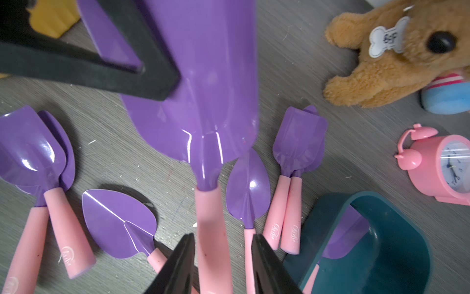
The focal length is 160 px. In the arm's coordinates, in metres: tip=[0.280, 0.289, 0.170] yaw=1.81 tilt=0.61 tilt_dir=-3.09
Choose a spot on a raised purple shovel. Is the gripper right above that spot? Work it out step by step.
Raised purple shovel: at (208, 89)
Where the gripper would land: (227, 242)
Gap right in the image ≈ -0.013 m
Gap up in the image ≈ 0.075 m
Image right, in the arm's axes = (cos(yaw), sin(yaw)) = (cos(1.81), sin(1.81)) = (-0.237, 0.972)
Image up, in the arm's axes = (-sin(yaw), cos(yaw)) = (-0.972, -0.237)
Move = gap right * image right + gap up * image up = -0.013 * (-0.237, 0.972) + 0.075 * (-0.972, -0.237) = (-0.070, -0.030) m
Target = tip + move = (0.280, 0.289) + (-0.070, -0.030) = (0.210, 0.259) m
Length of the move = sqrt((-0.070)^2 + (-0.030)^2) = 0.076 m
Lined up (within 0.02 m)? 0.076 >= 0.02, so no
